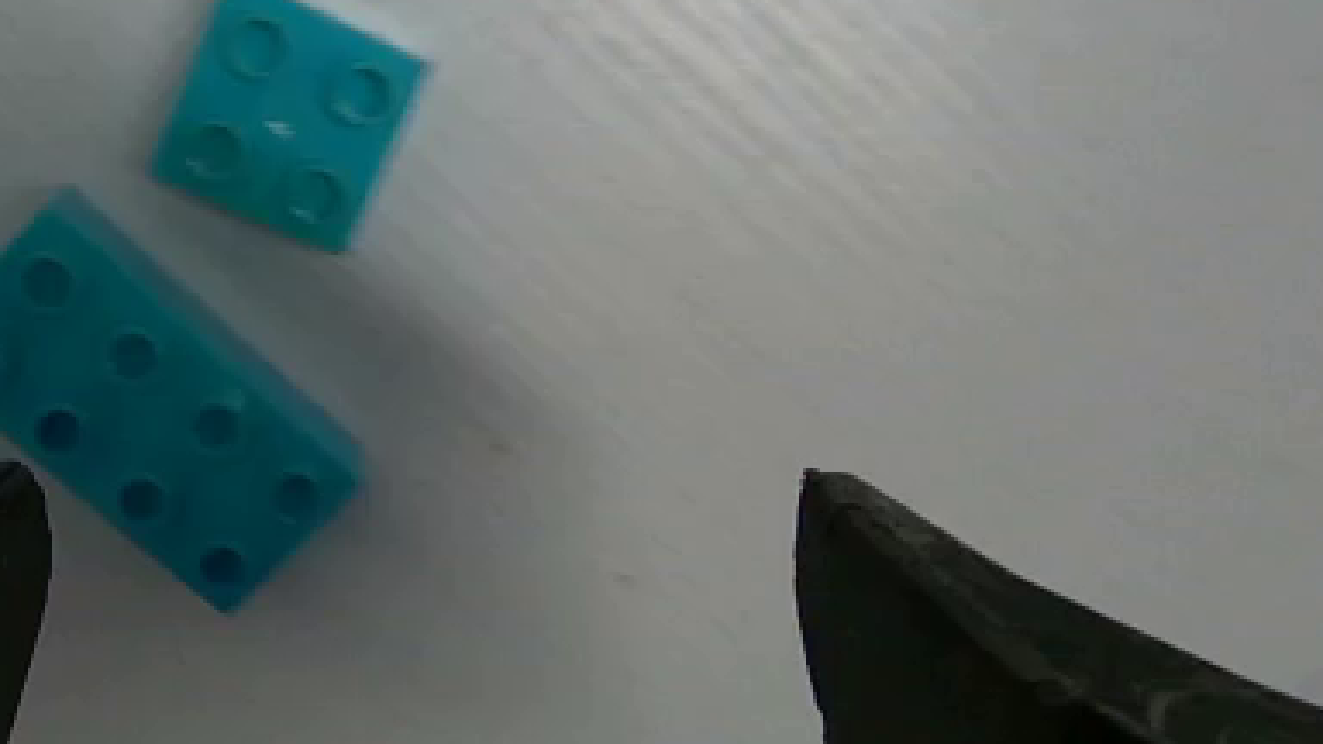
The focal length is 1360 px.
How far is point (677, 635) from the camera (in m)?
0.25
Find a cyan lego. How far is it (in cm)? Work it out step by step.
Position in the image: (80, 349)
Opposite edges: (73, 487), (220, 323)
Size in pixels = sqrt((220 - 73)^2 + (487 - 323)^2) = 220 px
True size: about 3.3 cm
Depth = focal length * true size / size in pixels = 1360 * 3.3 / 220 = 20.4 cm
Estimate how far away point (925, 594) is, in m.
0.11
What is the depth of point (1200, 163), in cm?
23.3
